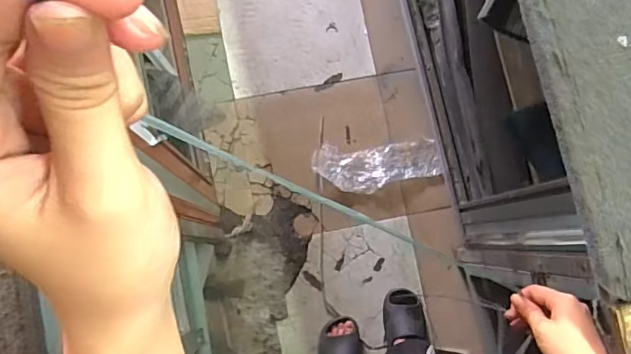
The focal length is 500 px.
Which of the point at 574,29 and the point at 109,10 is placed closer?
the point at 109,10

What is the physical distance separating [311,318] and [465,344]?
44.7 cm

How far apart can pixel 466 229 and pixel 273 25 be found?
0.848 meters

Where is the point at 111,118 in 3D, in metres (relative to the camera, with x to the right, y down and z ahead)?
(-0.052, -0.015, 0.136)

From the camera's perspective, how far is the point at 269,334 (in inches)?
55.49

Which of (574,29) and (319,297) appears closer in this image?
(574,29)

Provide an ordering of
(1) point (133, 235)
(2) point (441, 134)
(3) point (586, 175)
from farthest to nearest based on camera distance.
(2) point (441, 134)
(3) point (586, 175)
(1) point (133, 235)

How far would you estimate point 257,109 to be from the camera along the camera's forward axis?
1526 millimetres

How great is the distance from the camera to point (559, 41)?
18.17 inches

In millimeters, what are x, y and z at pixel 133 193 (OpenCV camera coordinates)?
(-49, 5, 143)

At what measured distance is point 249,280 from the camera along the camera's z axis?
1434mm

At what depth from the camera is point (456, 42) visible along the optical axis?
117.1 centimetres

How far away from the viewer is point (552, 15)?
1.529ft

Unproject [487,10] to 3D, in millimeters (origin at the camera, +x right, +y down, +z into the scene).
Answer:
(272, -262, 774)

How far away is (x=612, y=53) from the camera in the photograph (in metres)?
0.459

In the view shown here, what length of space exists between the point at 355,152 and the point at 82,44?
1.377 meters

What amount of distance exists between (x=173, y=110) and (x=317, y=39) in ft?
2.054

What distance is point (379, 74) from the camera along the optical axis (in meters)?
1.535

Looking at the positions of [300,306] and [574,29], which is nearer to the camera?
[574,29]

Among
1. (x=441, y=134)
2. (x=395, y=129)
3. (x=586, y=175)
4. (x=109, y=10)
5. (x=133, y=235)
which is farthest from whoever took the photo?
(x=395, y=129)

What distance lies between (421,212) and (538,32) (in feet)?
3.368

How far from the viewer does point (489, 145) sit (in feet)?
3.518
